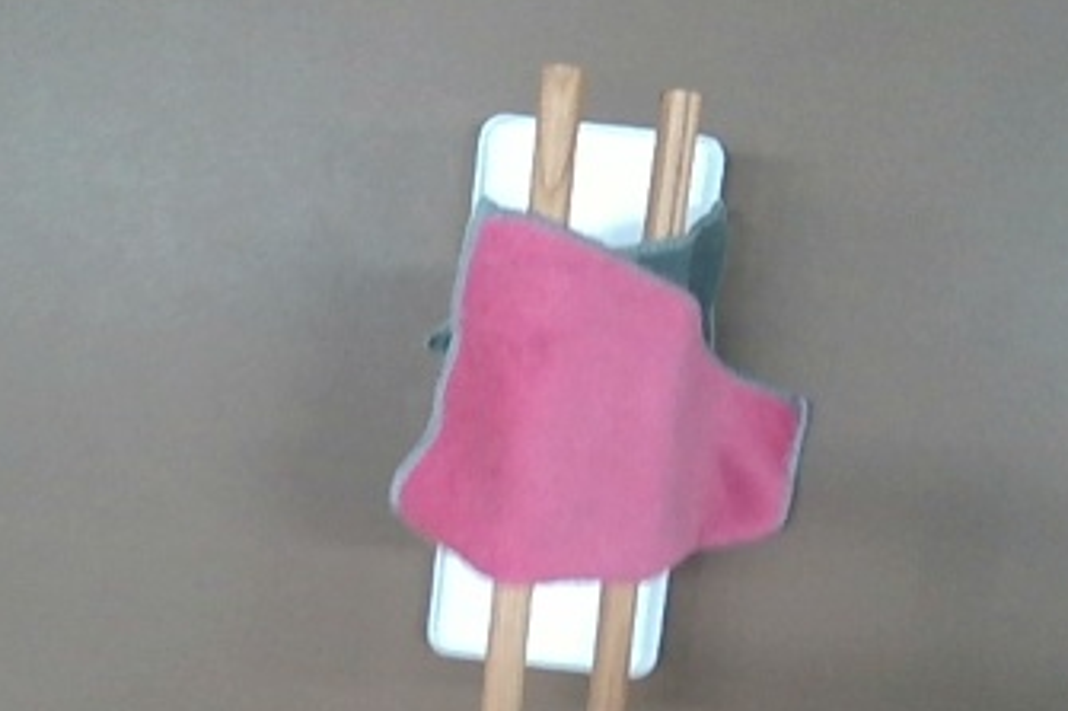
Q: Which one is more in the foreground, the cloth at (594, 447) or the white tray?
A: cloth
Q: In this image, is the cloth at (594, 447) narrower than 200 mm? (Y/N)
A: Y
Q: How far is the white tray at (613, 154) located from the cloth at (594, 447)? Report lengths in millimeters. Just the number.
A: 160
